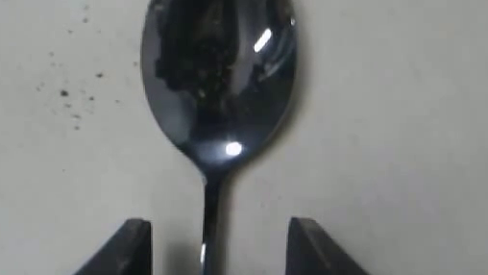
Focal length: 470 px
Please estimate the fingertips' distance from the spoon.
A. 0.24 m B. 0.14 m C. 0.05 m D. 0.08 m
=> C.
